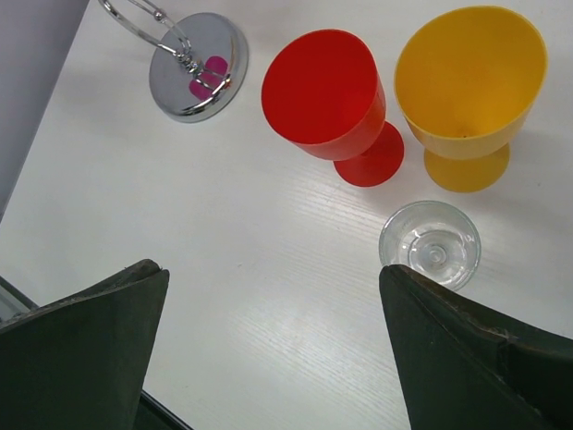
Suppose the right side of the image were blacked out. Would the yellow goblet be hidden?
Yes
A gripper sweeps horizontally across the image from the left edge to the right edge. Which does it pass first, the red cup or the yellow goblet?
The red cup
